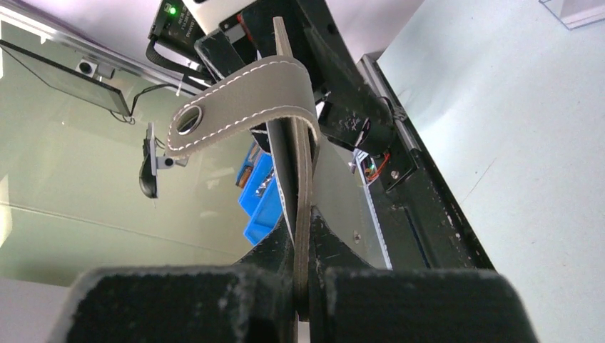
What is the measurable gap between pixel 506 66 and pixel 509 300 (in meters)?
0.495

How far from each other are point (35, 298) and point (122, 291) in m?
2.018

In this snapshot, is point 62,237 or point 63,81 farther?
point 62,237

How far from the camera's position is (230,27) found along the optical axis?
0.225 meters

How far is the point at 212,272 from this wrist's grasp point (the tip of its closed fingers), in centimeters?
11.6

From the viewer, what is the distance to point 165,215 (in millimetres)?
1465

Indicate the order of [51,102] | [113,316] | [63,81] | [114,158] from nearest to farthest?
[113,316], [63,81], [51,102], [114,158]

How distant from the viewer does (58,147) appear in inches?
45.96

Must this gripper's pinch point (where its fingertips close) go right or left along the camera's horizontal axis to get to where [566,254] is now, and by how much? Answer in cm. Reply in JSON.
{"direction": "right", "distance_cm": 25.6}

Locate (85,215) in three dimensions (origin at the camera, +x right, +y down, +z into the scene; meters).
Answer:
(-1.005, 0.194, 1.389)

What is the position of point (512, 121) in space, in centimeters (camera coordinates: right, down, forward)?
(26.4, -6.5, 38.7)

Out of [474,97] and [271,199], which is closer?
[474,97]

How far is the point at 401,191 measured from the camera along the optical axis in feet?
1.684

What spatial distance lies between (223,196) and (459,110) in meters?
1.217

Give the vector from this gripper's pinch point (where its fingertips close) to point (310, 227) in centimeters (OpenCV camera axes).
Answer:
(0.3, 0.2, -4.2)

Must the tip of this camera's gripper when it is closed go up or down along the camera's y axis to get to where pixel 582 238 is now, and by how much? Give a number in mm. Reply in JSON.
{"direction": "down", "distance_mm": 45}

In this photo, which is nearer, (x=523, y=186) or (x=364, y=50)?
(x=523, y=186)

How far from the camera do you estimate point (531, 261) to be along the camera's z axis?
31.9 cm

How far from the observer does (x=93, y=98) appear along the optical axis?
2.413 ft

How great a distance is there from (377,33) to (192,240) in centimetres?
132.7

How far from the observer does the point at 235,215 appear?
156.0cm

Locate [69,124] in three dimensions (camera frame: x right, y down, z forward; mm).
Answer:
(-869, -178, 1121)

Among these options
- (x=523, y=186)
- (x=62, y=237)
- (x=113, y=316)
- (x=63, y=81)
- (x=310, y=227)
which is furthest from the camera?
(x=62, y=237)

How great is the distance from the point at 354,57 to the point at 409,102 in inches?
11.08

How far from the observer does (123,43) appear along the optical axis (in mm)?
712

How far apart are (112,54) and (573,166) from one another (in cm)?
87.9

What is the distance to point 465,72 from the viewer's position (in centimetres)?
48.1
